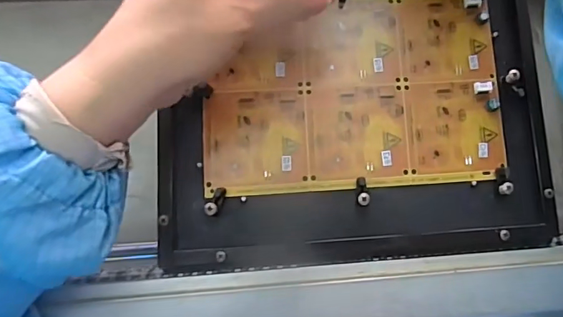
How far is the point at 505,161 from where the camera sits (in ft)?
1.02

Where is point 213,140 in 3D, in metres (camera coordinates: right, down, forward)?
(-0.045, -0.013, 0.327)

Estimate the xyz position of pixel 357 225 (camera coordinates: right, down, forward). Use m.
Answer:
(0.054, 0.045, 0.315)

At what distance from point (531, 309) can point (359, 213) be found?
135 millimetres

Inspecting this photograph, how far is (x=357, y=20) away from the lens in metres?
0.32

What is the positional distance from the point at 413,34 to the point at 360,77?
52 mm

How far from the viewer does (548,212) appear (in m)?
0.30

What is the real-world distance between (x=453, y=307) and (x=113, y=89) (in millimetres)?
251

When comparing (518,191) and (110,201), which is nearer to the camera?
(110,201)

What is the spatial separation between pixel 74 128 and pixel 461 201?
241 mm

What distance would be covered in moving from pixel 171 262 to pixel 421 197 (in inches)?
6.82

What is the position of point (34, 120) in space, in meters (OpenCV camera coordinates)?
(-0.106, -0.017, 0.217)

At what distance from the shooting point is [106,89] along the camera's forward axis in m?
0.21

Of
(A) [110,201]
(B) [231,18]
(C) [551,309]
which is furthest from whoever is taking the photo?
(C) [551,309]

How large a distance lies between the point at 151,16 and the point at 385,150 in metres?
0.18

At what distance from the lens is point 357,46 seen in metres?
0.32

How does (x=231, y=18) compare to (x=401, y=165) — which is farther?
(x=401, y=165)

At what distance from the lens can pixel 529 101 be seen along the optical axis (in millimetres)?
306

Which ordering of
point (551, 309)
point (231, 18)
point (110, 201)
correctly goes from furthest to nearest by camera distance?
point (551, 309), point (110, 201), point (231, 18)

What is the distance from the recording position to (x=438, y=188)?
1.032 feet

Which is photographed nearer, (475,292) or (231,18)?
(231,18)

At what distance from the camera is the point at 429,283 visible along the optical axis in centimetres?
31.1

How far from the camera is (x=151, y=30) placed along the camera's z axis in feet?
0.70
